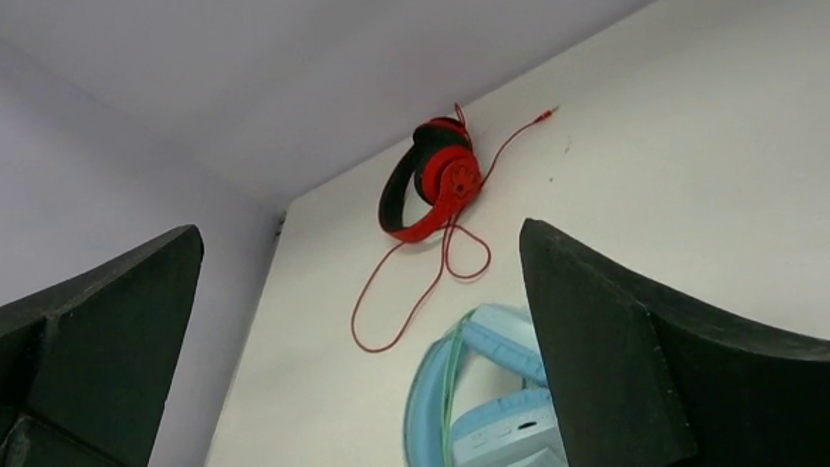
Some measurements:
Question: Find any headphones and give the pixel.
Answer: (x=468, y=437)

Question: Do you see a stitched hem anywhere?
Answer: No

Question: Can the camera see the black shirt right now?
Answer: No

